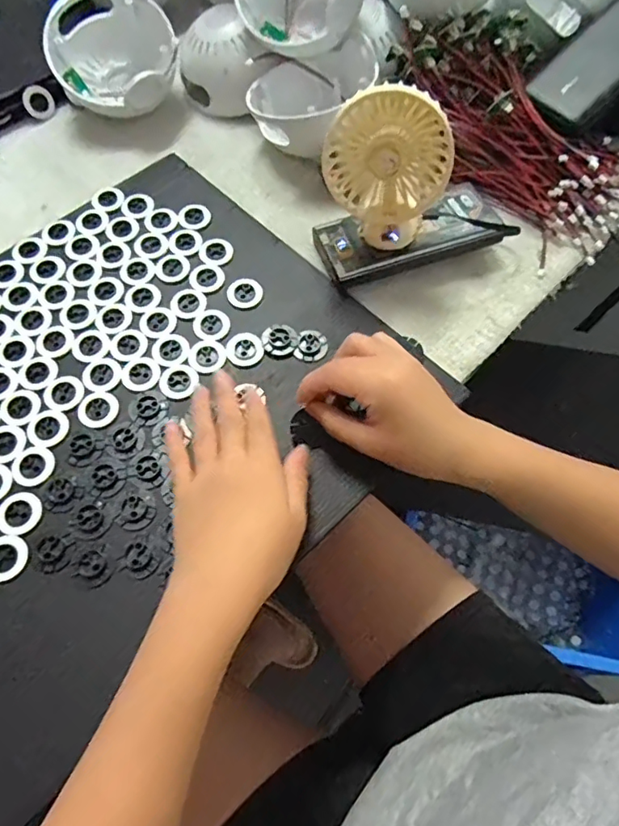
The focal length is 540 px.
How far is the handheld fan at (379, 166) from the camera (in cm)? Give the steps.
Edge pixels: (387, 83), (387, 250)
True size ≈ 12.1 cm
Size in pixels = 250 - 83 = 167 px
Distance = focal length · true size / size in pixels = 540 · 12.1 / 167 = 39.1 cm
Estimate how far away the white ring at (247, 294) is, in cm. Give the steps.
Edge pixels: (226, 294), (263, 294)
True size ≈ 3.0 cm
Size in pixels = 263 - 226 = 37 px
Distance = focal length · true size / size in pixels = 540 · 3.0 / 37 = 43.8 cm
